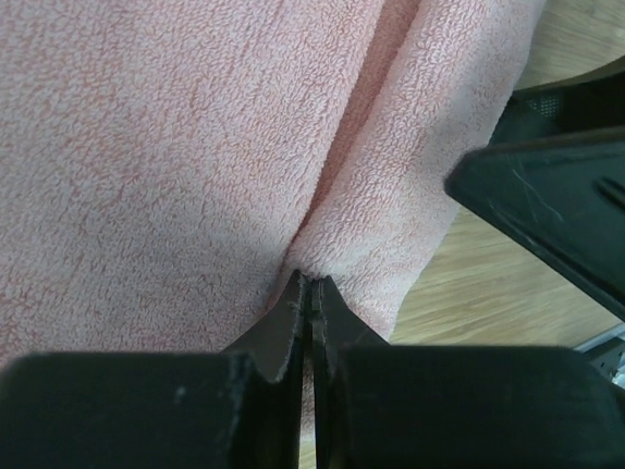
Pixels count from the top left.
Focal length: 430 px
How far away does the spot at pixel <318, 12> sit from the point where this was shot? 12.5 cm
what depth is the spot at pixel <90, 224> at 11.2 cm
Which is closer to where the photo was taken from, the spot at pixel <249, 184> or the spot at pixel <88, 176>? The spot at pixel <88, 176>
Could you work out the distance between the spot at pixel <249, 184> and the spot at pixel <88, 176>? 4.4 cm
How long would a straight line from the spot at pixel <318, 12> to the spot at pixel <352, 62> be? 1.9 cm
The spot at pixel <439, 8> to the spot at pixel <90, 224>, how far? 12.3 cm
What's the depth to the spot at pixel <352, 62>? 13.6 cm
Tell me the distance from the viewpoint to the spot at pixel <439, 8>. 13.5 cm
